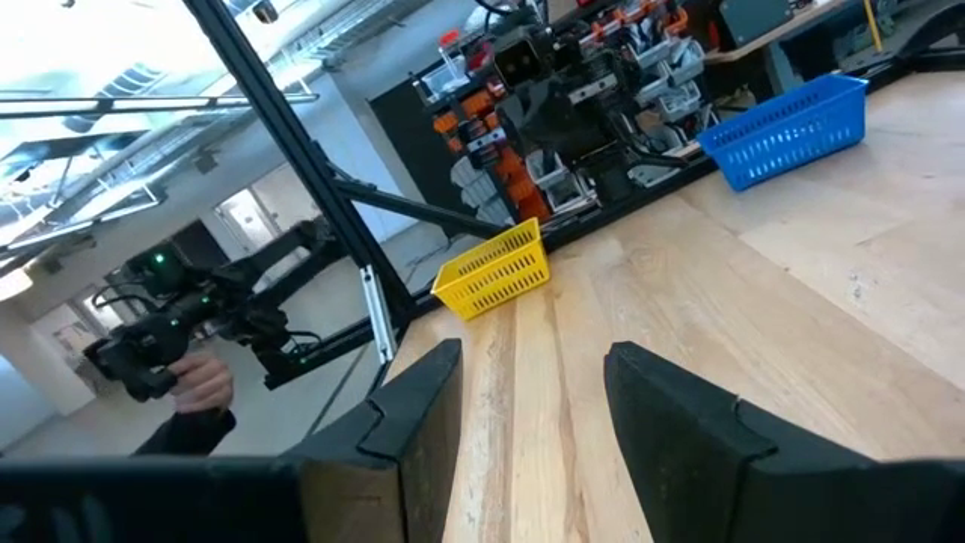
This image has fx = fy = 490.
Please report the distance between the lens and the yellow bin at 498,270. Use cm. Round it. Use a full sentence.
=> The yellow bin at 498,270 has a depth from the camera of 60 centimeters.
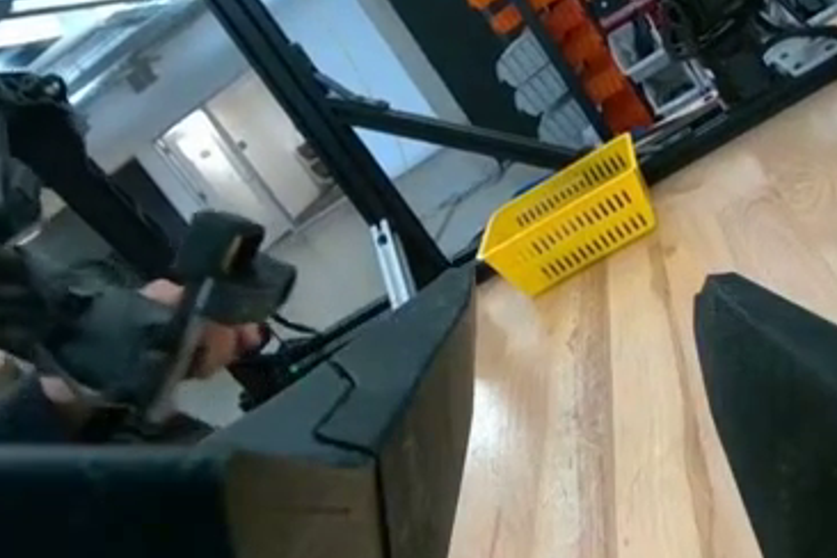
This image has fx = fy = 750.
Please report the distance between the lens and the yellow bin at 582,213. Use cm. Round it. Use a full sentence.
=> The yellow bin at 582,213 has a depth from the camera of 60 centimeters.
